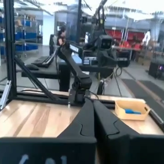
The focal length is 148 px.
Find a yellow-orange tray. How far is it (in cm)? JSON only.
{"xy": [124, 115], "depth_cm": 69.4}
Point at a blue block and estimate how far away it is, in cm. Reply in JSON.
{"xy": [132, 111], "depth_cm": 74.8}
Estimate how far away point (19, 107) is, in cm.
72.4
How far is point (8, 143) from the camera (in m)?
0.03
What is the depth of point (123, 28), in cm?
438.8
